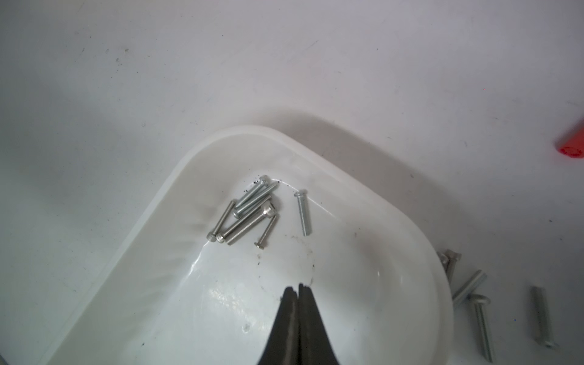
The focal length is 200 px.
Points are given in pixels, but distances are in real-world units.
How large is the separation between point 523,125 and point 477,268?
0.110 meters

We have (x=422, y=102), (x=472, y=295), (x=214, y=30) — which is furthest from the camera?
(x=214, y=30)

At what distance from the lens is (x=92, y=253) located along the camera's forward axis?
0.626 ft

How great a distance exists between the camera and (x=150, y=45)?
228 mm

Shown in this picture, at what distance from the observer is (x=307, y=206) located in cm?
16.8

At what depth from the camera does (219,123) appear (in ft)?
0.646

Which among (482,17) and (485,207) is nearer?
(485,207)

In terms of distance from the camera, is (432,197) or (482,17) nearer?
(432,197)

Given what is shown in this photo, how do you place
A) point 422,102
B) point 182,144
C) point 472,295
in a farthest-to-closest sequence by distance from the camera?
point 182,144 → point 422,102 → point 472,295

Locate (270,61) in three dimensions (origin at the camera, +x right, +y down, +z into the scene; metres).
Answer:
(-0.022, -0.111, 0.202)

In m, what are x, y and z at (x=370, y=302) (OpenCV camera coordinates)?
(0.057, 0.082, 0.149)

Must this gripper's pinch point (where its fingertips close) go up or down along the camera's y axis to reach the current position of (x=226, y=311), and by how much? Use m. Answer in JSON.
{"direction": "down", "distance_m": 0.046}

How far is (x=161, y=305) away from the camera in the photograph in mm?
172

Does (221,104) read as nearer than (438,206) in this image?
No

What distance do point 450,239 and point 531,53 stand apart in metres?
0.162

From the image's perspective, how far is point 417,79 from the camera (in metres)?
0.178

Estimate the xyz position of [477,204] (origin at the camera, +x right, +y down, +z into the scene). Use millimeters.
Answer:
(138, 16, 153)

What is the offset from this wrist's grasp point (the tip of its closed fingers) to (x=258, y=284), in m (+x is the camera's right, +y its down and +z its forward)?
(-0.028, 0.026, 0.068)

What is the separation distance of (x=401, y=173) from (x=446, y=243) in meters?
0.057

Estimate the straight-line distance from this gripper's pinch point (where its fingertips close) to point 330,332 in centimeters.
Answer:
7.9

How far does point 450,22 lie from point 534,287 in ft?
0.678

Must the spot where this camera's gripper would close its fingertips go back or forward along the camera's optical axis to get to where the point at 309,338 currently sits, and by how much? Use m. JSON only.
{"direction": "back", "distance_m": 0.029}

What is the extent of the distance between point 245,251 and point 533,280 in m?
0.205

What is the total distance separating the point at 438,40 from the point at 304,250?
0.208 meters

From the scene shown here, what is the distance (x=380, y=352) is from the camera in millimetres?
138

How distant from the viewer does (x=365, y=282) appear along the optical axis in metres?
0.152

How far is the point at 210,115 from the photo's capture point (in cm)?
20.0
